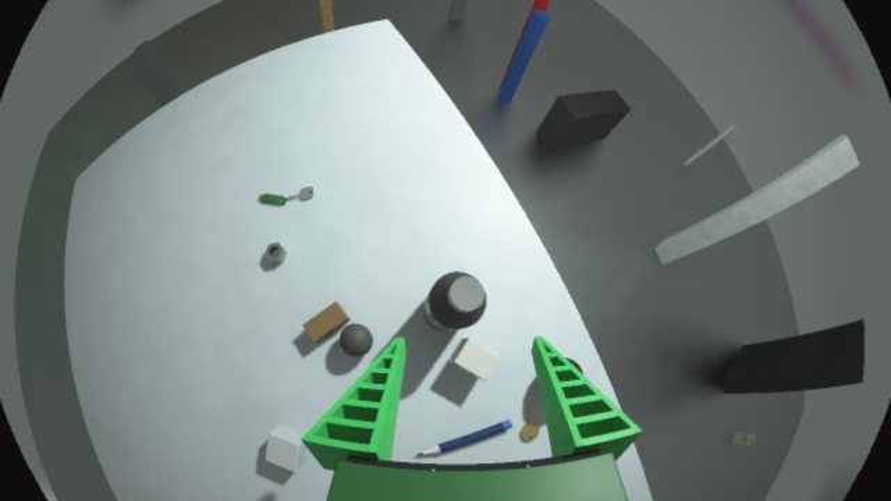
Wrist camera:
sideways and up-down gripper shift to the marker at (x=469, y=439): 1 cm to the right; 22 cm down
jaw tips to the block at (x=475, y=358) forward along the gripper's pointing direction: 11 cm
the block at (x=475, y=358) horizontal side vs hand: right
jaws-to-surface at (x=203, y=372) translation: 35 cm to the left; 15 cm down; 5 cm forward
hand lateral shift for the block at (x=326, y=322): 16 cm to the left
